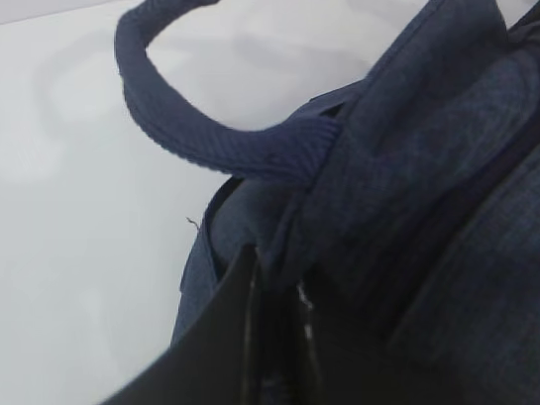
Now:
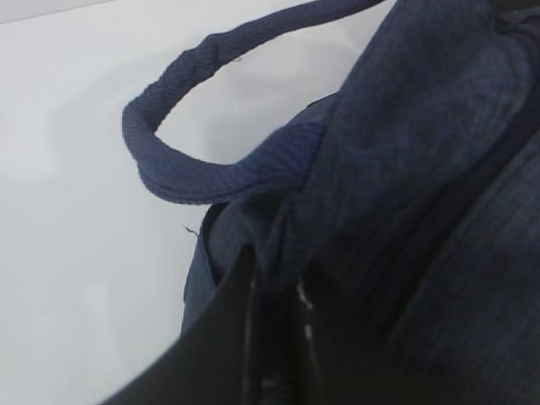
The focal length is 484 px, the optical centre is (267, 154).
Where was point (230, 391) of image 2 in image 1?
on the gripper
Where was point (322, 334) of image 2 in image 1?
on the gripper
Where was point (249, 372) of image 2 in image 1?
on the gripper
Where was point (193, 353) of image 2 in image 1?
on the gripper
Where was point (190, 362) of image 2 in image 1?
on the gripper
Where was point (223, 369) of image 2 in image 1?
on the gripper
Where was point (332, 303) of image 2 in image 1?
on the gripper
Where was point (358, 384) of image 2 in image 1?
on the gripper
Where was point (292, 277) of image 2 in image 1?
on the gripper
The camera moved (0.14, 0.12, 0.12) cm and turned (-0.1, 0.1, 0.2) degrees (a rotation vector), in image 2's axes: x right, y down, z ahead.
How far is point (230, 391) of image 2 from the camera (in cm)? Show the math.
In image 1: it moves with the camera, so can't triangulate
Depth by eye ≈ 6.2 cm
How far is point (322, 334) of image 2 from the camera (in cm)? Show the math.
In image 1: it moves with the camera, so can't triangulate
Depth by eye ≈ 7.8 cm
